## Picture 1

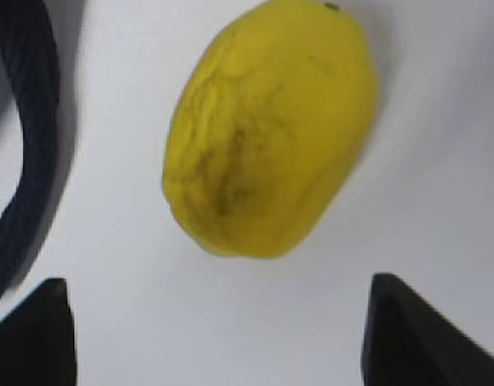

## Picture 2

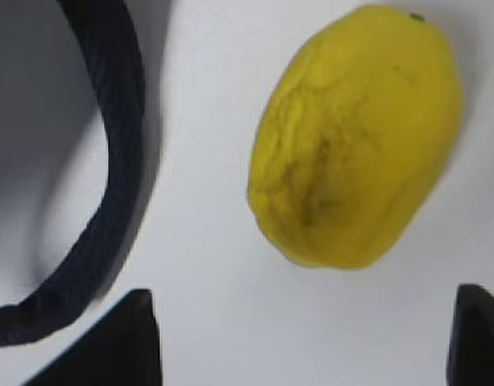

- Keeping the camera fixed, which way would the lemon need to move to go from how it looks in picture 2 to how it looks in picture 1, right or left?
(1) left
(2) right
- (1) left
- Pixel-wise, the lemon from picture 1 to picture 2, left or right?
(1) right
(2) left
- (1) right
